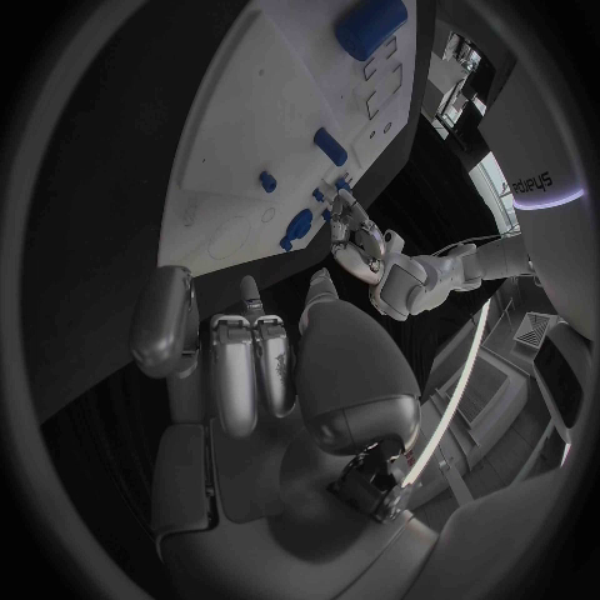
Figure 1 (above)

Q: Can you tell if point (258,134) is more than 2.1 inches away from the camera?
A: yes
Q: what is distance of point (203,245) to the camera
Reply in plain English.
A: About 6.8 inches from the camera.
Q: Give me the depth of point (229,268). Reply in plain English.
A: 10.4 inches or so.
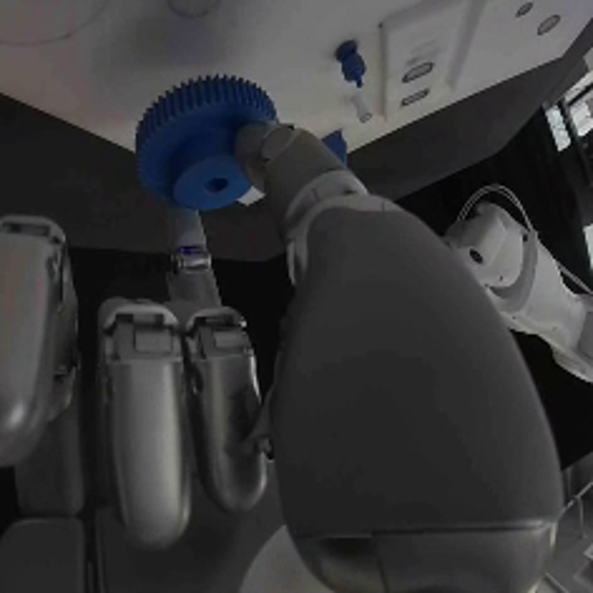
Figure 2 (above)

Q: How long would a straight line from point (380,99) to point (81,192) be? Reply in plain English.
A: Around 9.3 inches.
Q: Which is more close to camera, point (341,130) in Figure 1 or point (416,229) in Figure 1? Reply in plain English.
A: Point (341,130) in Figure 1 is the nearer one.
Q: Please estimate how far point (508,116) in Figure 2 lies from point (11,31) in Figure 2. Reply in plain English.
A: Best guess: 22.2 inches.
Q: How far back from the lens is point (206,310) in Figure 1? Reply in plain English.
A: Estimated at 12.3 inches.
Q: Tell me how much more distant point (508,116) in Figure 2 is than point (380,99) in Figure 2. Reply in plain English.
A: Around 6.9 inches, I think.
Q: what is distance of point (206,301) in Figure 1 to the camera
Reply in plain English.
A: Looks like 11.3 inches.
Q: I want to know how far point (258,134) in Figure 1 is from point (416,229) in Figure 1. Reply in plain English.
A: approx 59.8 inches
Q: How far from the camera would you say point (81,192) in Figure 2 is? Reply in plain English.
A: Point (81,192) in Figure 2 sits about 8.1 inches away.
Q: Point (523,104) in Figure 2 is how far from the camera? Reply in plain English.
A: Roughly 15.6 inches.
